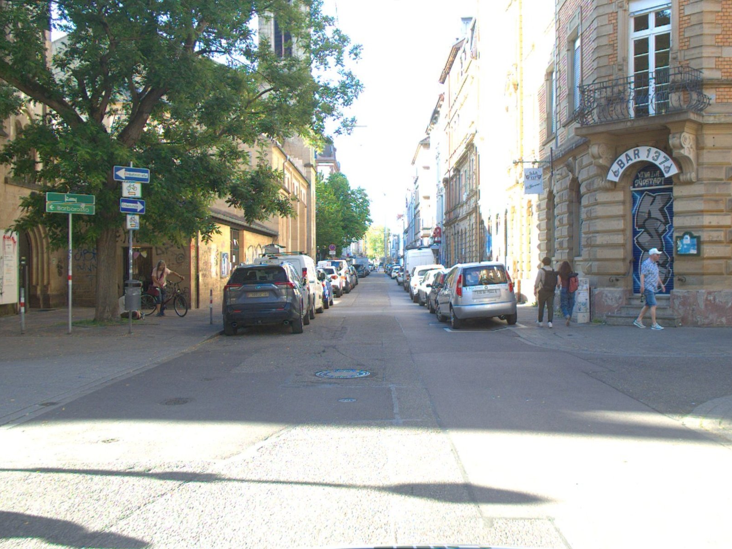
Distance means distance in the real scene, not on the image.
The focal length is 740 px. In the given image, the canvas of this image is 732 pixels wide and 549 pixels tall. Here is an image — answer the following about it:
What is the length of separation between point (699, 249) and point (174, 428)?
44.6 feet

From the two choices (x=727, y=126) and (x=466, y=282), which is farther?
(x=466, y=282)

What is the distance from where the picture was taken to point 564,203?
2209cm

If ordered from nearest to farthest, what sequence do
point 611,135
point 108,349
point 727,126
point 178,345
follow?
point 108,349 → point 178,345 → point 727,126 → point 611,135

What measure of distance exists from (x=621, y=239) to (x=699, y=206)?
2044 millimetres

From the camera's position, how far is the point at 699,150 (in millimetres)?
16723

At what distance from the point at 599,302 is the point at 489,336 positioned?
3752 millimetres

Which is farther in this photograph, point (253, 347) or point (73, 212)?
point (73, 212)

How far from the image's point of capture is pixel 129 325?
60.7 ft

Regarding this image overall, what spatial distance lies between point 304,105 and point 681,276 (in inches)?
440

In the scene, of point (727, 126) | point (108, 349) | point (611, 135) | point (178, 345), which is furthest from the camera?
point (611, 135)

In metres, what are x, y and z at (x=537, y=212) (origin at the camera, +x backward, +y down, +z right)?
(-26.40, -2.11, 6.19)

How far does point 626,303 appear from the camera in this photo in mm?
17979

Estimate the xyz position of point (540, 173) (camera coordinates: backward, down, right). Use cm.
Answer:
(-2228, -292, 529)

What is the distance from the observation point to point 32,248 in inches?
975

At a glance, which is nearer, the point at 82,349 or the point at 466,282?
the point at 82,349

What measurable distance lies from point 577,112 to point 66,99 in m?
13.3

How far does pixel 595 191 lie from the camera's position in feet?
61.9

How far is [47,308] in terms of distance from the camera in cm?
2493

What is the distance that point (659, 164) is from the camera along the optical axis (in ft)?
57.5

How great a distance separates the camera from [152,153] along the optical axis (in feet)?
59.5

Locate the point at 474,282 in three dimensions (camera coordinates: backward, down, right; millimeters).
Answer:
(-18821, 199, 2779)

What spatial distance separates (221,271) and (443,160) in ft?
118
